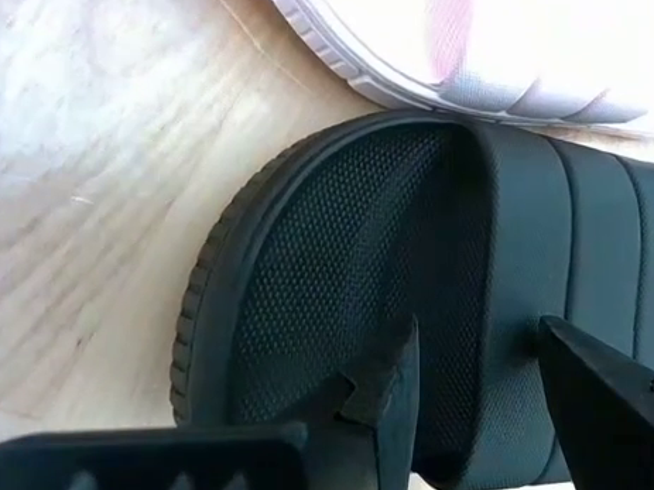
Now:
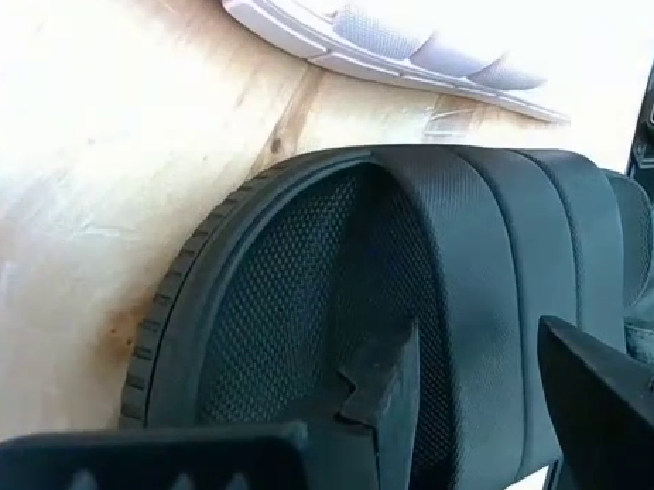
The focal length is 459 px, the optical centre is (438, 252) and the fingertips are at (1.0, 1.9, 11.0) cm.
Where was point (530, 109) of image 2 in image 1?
[622, 132]
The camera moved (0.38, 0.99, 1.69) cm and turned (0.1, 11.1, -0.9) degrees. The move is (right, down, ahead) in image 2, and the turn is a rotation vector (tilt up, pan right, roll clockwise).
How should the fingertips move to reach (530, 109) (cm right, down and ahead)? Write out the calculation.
In image 1: (622, 132)
Lens distortion: small
Without the rotation = (622, 132) rotated by (-0.1, -11.1, 0.9) degrees = (527, 142)
Shift in y = 142 - 109 = 33 px
Pixels from centre = 142 - 252 = -110 px
Depth = (focal length · move down - pixels from centre · move ahead) / shift = (459 · 0.99 - (-110) · 1.69) / 33 = (454.41 - (-185.9)) / 33 = 640.31 / 33 = 19.4 cm
Right of the camera = (x - centre x) · depth / focal length = (530 - 438) · 19.4 / 459 = 3.9 cm
Down from the camera = (y - centre y) · depth / focal length = (109 - 252) · 19.4 / 459 = -6.0 cm
From the fingertips = (right, down, depth) - fingertips = (3.9, -6.0, 19.4) - (1.0, 1.9, 11.0) = (2.9, -7.9, 8.4) cm
If I closed now, would that point be between the fingertips? no
